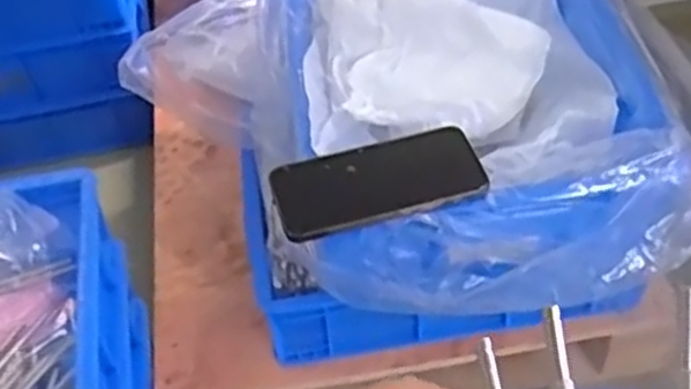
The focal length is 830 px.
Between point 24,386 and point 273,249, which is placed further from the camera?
point 273,249

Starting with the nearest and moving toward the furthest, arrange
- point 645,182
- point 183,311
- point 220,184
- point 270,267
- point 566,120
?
1. point 645,182
2. point 566,120
3. point 270,267
4. point 183,311
5. point 220,184

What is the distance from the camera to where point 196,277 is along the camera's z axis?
954mm

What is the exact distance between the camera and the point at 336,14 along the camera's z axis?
74.8 centimetres

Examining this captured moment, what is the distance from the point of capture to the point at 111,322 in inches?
30.49

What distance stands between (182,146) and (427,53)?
0.451 metres

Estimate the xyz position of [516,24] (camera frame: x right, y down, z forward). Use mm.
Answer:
(156, -155, 754)

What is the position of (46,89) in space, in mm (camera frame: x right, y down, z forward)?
(-402, -142, 1143)

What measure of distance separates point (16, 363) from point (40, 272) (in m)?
0.098

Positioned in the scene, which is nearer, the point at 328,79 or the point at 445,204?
the point at 445,204

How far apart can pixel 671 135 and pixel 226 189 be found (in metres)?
0.570

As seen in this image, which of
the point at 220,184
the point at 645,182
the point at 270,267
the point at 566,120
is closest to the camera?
the point at 645,182

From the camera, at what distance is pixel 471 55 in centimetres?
74.3

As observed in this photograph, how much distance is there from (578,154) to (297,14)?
11.96 inches

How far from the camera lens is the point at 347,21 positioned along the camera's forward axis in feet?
2.422

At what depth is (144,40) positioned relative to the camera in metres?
0.986

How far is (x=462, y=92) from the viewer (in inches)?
29.61

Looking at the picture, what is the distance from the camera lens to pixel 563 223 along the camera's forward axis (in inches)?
26.06

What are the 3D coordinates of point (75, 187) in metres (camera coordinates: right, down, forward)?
(-0.251, -0.007, 0.788)

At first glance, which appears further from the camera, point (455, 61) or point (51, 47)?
point (51, 47)

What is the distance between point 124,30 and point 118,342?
0.483 m

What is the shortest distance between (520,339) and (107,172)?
0.666 m

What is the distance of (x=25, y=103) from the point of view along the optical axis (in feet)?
3.782
